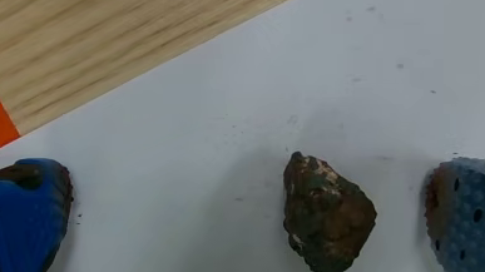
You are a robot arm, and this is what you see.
Suppose the image were accidentally flipped top-to-bottom. On which side of centre would the brown mineral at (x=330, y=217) then be, left or right? Answer: Right
To set a sponge in the same half of the image as the brown mineral, should the robot put it in the right or left half? Answer: Right
